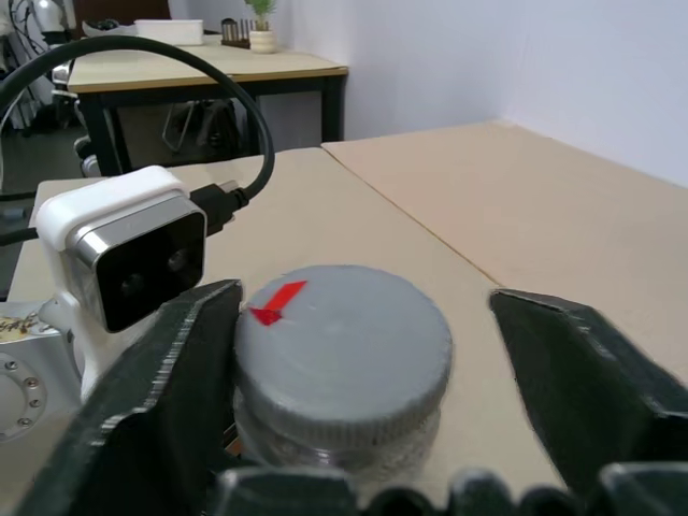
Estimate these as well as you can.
Query: Pixel [313, 313] is how far from the camera? Use centimetres. No need to be exact. Just the number.
Result: 9
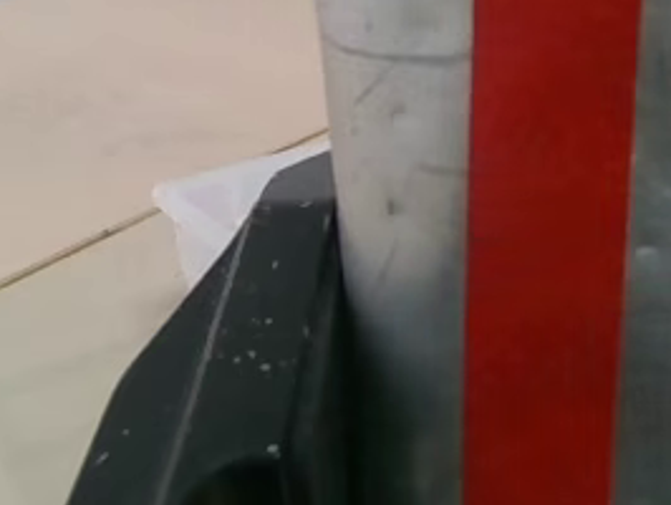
Query: Pixel [114, 301] is how far from the camera? Use centimetres. No need to be exact. Just the number.
Result: 31
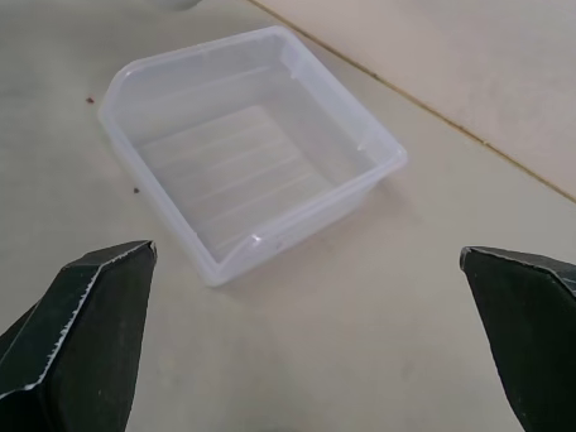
Query: Pixel [52, 312] is how far from the camera? Use centimetres. No need to be exact. Just the number.
Result: 7
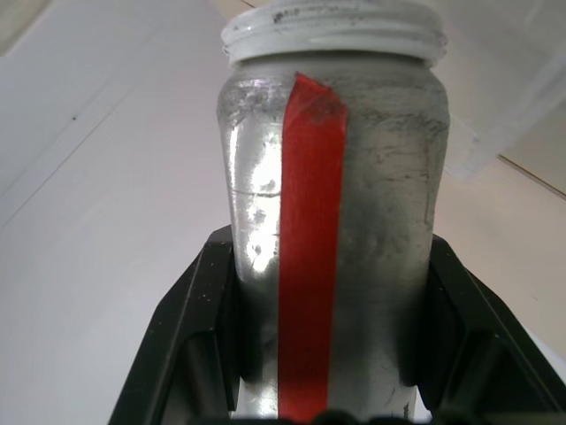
Query: Pixel [173, 302] is how far from the camera? Use centimetres. No need to be exact. Just the number.
Result: 6
